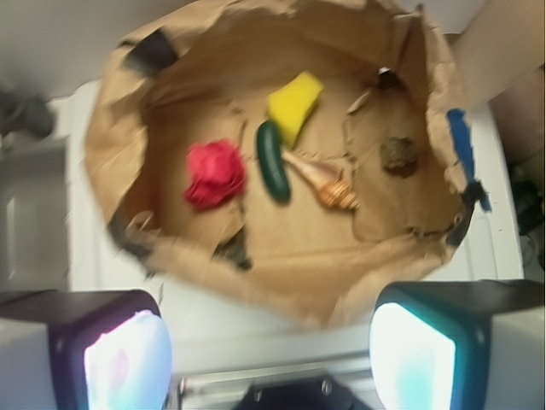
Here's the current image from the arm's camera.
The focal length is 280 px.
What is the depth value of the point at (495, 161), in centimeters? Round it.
Estimated at 28 cm.
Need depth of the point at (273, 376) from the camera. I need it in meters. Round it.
0.25 m or so.
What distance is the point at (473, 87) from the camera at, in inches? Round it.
About 10 in from the camera.
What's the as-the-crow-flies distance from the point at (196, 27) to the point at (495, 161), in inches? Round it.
Roughly 12 in.
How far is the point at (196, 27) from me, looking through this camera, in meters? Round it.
The depth is 0.19 m.
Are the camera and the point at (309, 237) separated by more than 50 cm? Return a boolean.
false
